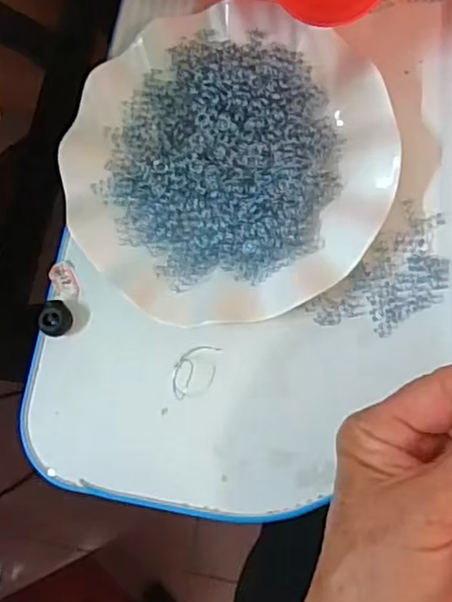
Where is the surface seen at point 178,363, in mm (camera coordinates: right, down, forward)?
(-25, 33, 352)

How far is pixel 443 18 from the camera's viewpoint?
1.168 ft

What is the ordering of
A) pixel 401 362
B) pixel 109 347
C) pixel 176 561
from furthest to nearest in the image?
1. pixel 176 561
2. pixel 109 347
3. pixel 401 362

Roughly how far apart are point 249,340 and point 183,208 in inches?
3.19

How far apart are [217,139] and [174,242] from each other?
0.06 meters

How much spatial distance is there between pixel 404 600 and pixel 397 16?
309 millimetres

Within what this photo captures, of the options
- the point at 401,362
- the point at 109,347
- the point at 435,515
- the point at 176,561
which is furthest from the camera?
the point at 176,561

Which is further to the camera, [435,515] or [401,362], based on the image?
[401,362]

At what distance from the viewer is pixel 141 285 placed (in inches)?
13.50

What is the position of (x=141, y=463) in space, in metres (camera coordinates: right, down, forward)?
(-0.045, 0.086, 0.350)

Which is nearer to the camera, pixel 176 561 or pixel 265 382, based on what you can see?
pixel 265 382

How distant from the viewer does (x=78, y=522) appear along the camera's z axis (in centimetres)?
101.8

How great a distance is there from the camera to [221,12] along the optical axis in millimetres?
362

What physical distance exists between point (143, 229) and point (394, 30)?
19.0cm

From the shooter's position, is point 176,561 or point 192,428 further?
point 176,561

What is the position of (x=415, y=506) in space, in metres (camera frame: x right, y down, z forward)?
(0.068, 0.074, 0.230)

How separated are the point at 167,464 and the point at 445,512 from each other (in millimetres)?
161

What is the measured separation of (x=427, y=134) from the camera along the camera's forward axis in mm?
347

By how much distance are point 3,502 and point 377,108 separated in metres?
0.93

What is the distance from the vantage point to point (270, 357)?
341 mm

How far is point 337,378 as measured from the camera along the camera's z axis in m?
0.33

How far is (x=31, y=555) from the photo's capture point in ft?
3.42

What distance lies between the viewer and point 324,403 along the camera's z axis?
332mm
